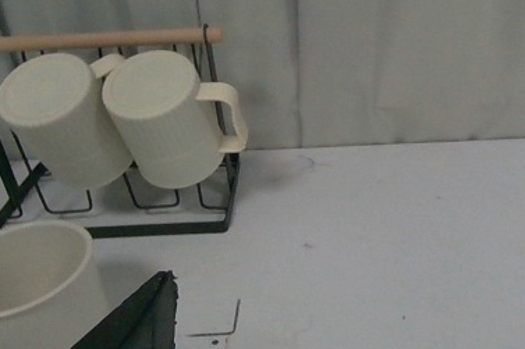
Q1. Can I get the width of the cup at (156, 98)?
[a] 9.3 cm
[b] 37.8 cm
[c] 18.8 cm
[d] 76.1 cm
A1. a

